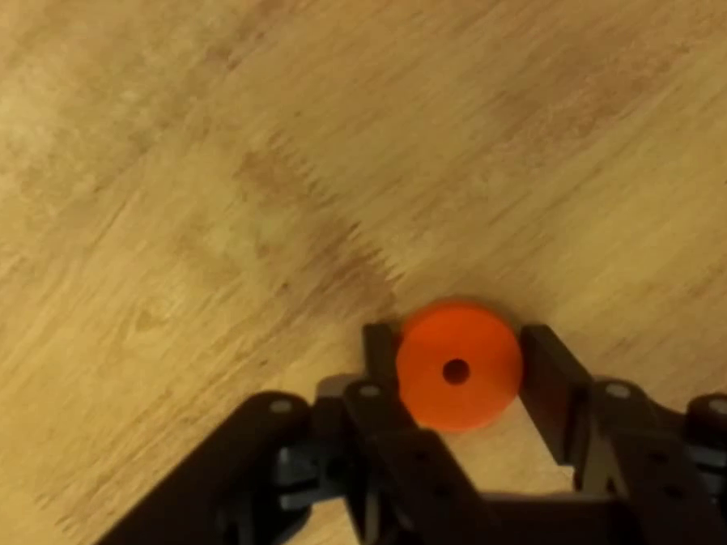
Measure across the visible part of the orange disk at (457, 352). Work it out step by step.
True size ≈ 3.7 cm
Endpoints: (452, 298), (466, 431)
Apparent size = sqrt((466 - 452)^2 + (431 - 298)^2) = 134 px
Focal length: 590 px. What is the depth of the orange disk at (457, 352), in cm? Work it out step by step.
Depth = focal length * true size / apparent size = 590 * 3.7 / 134 = 16.3 cm
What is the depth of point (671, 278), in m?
0.166
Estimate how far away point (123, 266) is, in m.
0.171
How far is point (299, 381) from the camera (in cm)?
17.7
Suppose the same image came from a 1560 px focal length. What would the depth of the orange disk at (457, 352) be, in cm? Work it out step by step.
Depth = focal length * true size / apparent size = 1560 * 3.7 / 134 = 43.1 cm
